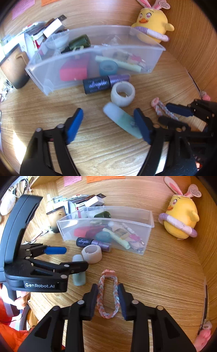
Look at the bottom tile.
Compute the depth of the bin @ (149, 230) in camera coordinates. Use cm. I'd say 12.3 centimeters.
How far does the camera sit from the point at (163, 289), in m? The point at (163, 289) sits about 0.117 meters away.
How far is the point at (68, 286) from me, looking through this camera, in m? 0.139 meters, roughly.
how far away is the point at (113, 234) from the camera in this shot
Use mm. Somewhere near 166 millimeters.
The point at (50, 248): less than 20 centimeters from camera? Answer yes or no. Yes.
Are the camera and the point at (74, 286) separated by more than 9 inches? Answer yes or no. No.
